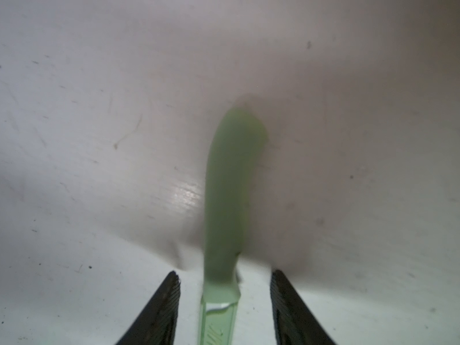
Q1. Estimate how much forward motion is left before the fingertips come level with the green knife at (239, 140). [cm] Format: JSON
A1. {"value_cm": 0.7}

